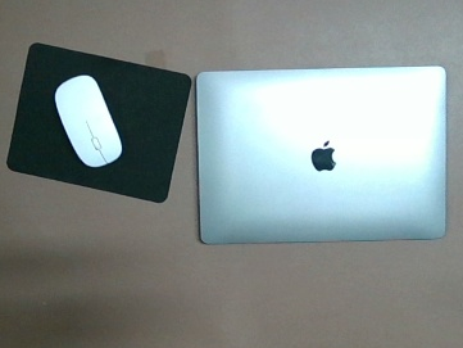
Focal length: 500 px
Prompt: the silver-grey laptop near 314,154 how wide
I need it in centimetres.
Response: 20.9 cm

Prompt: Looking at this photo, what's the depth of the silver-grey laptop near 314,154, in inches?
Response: 23.9 in

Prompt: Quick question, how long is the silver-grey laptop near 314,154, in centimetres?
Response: 30.1 cm

